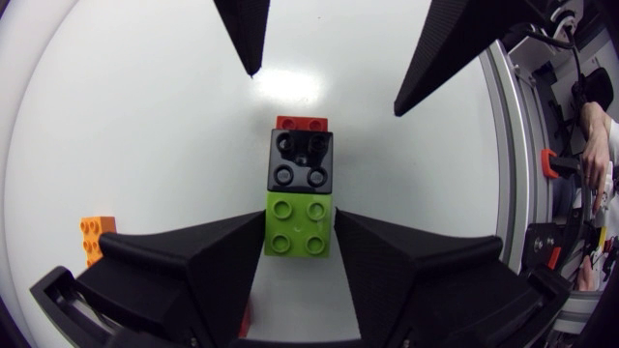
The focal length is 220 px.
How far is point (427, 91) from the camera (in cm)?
7.4
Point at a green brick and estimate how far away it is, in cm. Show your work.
Location: (299, 224)
Edge pixels: (265, 223), (330, 226)
Size in pixels = √((330 − 265)² + (226 − 223)²) = 65 px
Real size ≈ 2.8 cm
Depth = focal length × real size / size in pixels = 220 × 2.8 / 65 = 9.5 cm
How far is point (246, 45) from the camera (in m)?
0.084
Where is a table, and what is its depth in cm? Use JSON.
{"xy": [145, 115], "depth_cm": 15.1}
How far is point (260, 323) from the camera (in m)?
0.120
